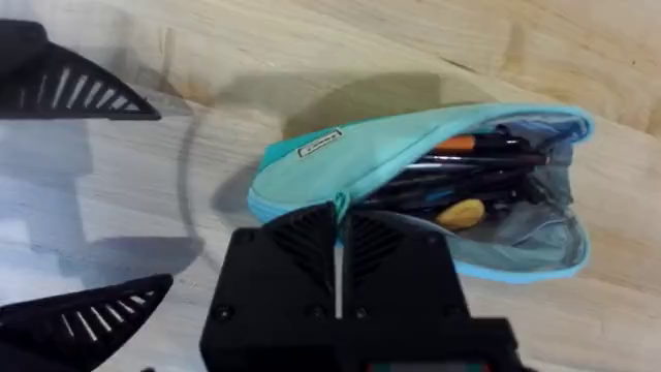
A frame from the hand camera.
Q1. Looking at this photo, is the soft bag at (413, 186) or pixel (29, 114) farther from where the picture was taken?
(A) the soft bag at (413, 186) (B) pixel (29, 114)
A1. (A) the soft bag at (413, 186)

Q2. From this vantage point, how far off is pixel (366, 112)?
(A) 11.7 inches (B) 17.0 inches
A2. (A) 11.7 inches

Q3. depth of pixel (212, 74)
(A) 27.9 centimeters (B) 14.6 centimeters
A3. (A) 27.9 centimeters

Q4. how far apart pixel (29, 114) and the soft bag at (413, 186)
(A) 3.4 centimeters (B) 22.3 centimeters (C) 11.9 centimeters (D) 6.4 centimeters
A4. (B) 22.3 centimeters

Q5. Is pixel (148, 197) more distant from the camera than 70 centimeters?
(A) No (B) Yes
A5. (A) No

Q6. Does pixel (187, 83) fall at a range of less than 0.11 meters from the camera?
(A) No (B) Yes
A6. (A) No

